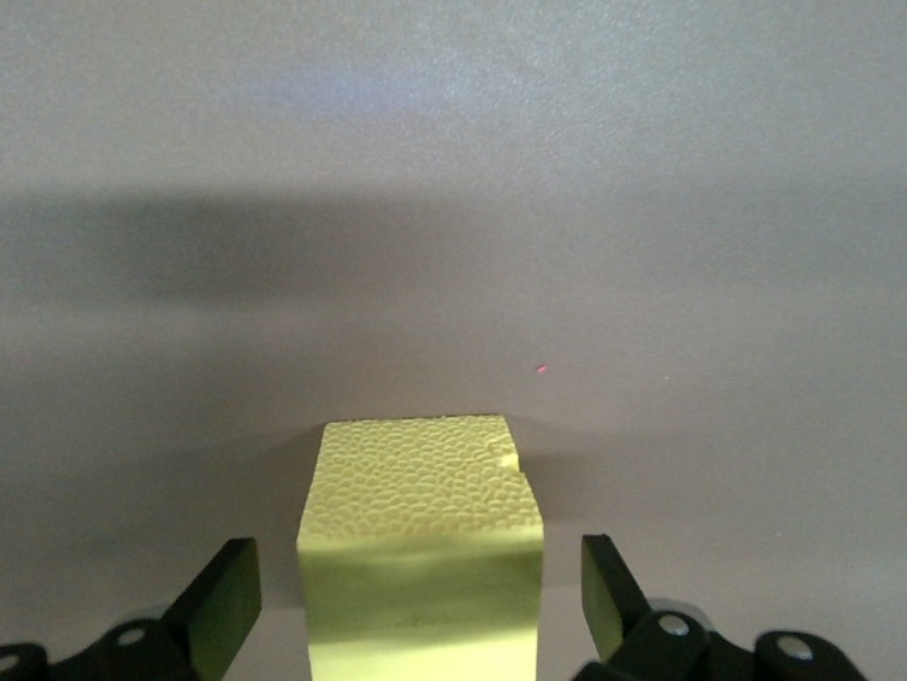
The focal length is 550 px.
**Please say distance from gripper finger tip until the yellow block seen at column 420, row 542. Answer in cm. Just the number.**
4.3

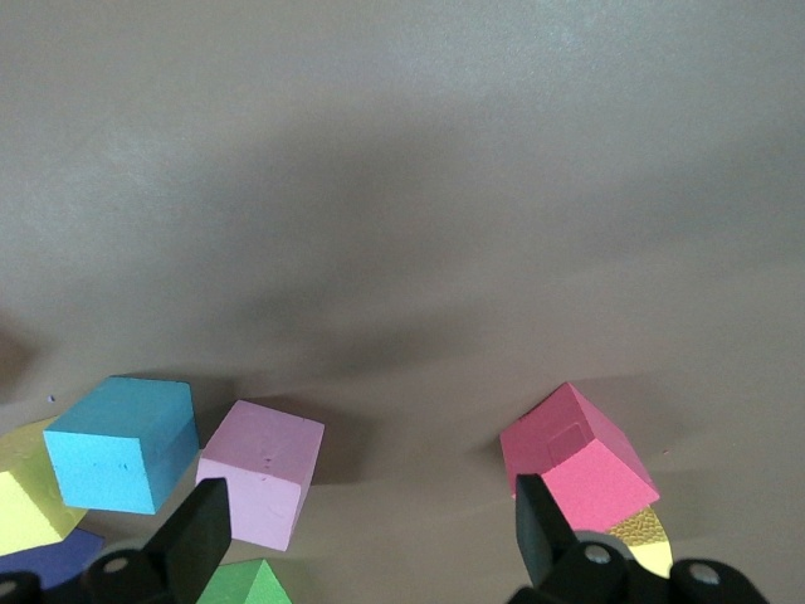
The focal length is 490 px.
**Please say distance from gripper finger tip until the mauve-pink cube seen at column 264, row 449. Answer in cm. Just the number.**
16.0

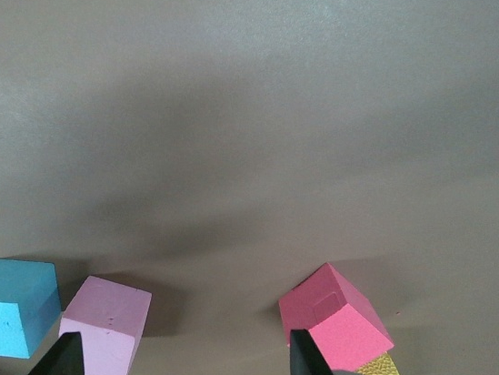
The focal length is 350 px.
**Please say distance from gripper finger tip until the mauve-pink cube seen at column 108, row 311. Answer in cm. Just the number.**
16.0

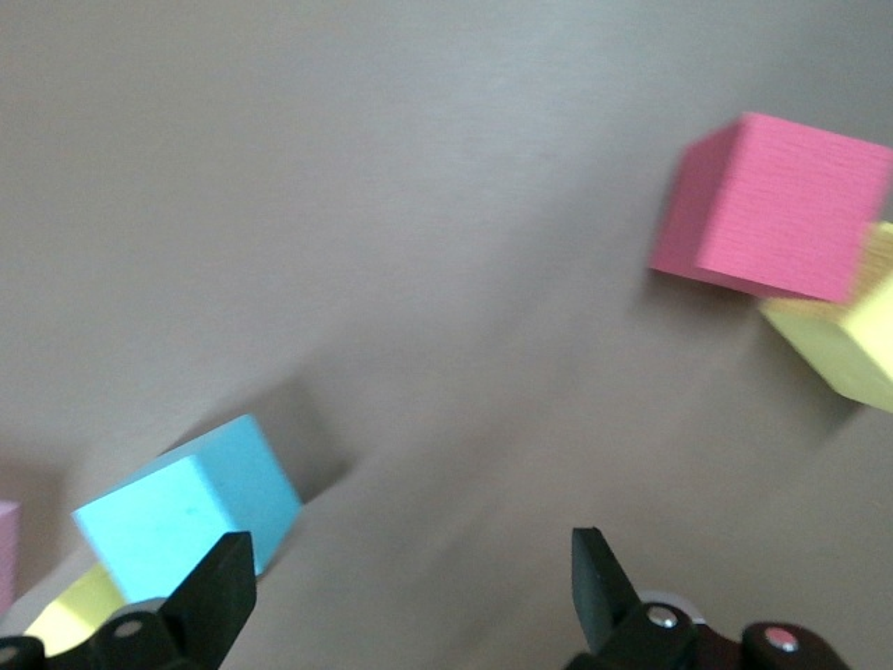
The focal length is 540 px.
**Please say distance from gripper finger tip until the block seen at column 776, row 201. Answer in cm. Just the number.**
18.0

